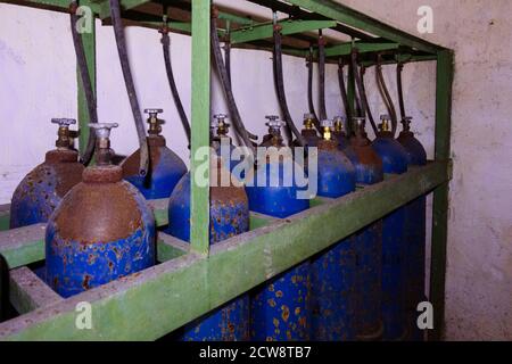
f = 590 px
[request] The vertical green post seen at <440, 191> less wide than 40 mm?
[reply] No
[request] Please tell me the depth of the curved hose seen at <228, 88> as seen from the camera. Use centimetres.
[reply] About 194.3 cm
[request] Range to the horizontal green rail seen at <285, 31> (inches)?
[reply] About 93.2 in
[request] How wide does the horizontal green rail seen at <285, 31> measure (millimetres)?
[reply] About 48 mm
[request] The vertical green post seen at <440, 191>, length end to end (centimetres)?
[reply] About 155.0 cm
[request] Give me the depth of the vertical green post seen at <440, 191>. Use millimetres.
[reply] About 3169 mm
